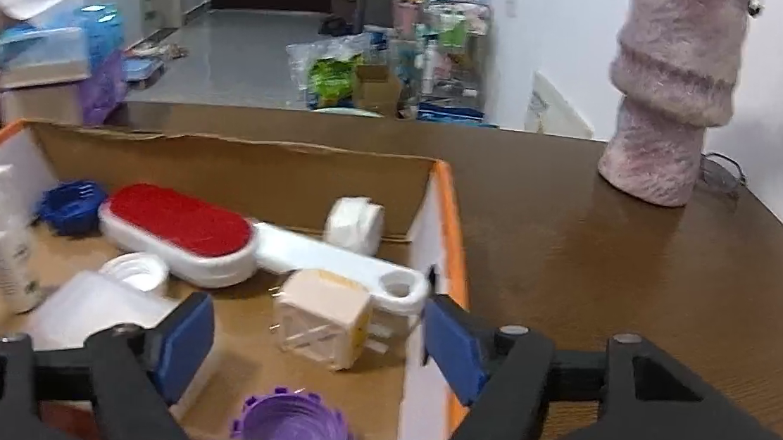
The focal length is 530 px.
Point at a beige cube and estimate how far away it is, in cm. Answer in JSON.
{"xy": [323, 317], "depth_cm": 25.1}
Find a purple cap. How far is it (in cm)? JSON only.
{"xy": [292, 419], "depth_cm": 19.3}
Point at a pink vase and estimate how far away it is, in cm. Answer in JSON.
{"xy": [672, 82], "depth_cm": 37.8}
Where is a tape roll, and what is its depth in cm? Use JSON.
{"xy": [354, 222], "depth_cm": 31.8}
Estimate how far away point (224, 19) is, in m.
4.376
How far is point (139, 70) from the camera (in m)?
2.863
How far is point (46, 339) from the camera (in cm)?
21.6
